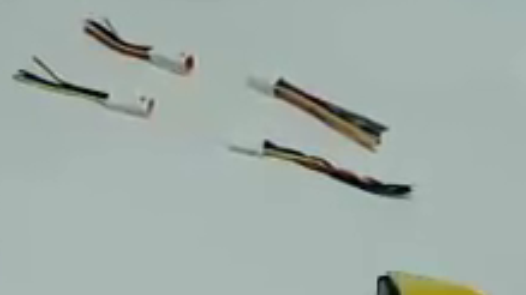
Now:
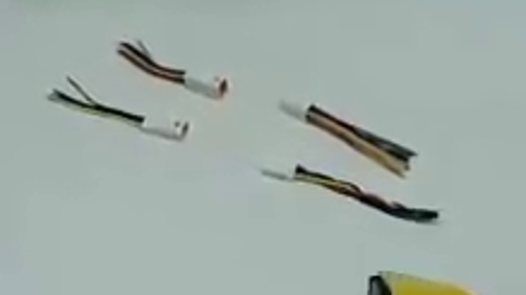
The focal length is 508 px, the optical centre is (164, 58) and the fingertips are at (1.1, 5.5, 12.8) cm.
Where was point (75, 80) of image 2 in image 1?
[41, 59]
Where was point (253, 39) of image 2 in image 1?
[221, 16]
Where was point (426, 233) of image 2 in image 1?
[399, 208]
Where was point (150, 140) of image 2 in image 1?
[115, 117]
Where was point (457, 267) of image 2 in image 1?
[433, 249]
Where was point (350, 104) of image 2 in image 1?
[320, 79]
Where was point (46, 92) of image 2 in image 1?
[12, 71]
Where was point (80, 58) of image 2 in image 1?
[46, 37]
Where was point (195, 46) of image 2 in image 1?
[162, 24]
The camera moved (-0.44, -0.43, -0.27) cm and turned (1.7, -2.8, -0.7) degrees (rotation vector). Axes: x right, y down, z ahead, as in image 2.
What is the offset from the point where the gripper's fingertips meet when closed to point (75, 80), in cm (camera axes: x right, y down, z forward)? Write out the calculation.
In image 1: (41, 59)
Lens distortion: small
With the camera's turn undone = (41, 59) rotated by (-1.7, 2.8, 0.7) degrees = (67, 73)
Disparity in x = 67 - 75 = -8 px, too small to triangulate
Depth by eye ≈ 34.1 cm
Right of the camera = (x - centre x) · depth / focal length = (75 - 164) · 34.1 / 508 = -6.0 cm
Down from the camera = (y - centre y) · depth / focal length = (80 - 58) · 34.1 / 508 = 1.5 cm
Offset = (right, down, depth) - fingertips = (-6.0, 1.5, 34.1) - (1.1, 5.5, 12.8) = (-7.1, -4.0, 21.3) cm
Between the fingers? no
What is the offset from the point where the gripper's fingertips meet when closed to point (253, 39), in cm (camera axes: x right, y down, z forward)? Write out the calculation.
In image 1: (221, 16)
Lens distortion: small
With the camera's turn undone = (221, 16) rotated by (-1.7, 2.8, 0.7) degrees = (247, 32)
Disparity in y = 32 - 39 = -7 px, too small to triangulate
Depth by eye ≈ 34.6 cm
Right of the camera = (x - centre x) · depth / focal length = (253 - 164) · 34.6 / 508 = 6.1 cm
Down from the camera = (y - centre y) · depth / focal length = (39 - 58) · 34.6 / 508 = -1.3 cm
Offset = (right, down, depth) - fingertips = (6.1, -1.3, 34.6) - (1.1, 5.5, 12.8) = (5.0, -6.8, 21.8) cm
Between the fingers? no
